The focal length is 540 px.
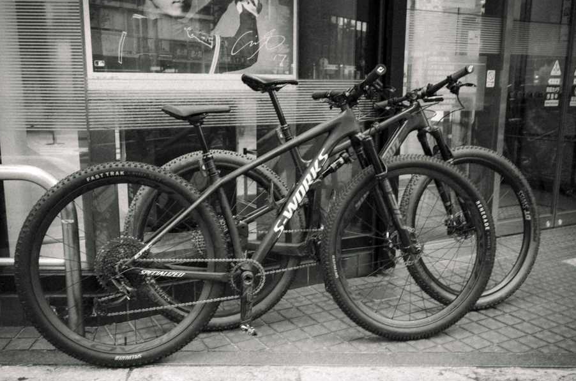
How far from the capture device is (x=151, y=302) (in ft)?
12.4

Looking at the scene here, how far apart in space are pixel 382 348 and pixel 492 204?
288 centimetres

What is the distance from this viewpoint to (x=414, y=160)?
11.2 feet

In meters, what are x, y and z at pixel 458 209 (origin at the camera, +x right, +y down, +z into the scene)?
(1.23, 0.14, 3.94)

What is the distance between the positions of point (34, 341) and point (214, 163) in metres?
1.61

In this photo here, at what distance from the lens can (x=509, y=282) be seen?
4.10 metres

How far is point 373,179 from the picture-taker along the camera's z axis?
3.38 metres

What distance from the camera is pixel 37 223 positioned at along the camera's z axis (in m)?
2.90

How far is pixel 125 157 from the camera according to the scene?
3922mm

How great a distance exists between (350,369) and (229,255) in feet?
3.16

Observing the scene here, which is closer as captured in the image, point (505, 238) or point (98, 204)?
point (98, 204)

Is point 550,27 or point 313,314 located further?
point 550,27

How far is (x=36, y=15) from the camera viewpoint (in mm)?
3532

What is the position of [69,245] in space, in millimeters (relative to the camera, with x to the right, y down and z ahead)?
(-1278, 320, 3159)

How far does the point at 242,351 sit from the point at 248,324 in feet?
0.65

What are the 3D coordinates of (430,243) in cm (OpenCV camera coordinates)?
(136, 51, 518)

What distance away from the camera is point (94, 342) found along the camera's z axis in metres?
3.04

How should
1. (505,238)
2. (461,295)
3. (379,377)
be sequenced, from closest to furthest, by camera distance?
(379,377) < (461,295) < (505,238)

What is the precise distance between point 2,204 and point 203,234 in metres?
1.55

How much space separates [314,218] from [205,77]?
1411mm

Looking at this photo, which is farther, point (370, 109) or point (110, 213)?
point (370, 109)

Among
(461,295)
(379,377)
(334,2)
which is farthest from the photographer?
(334,2)

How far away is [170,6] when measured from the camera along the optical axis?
13.3 feet
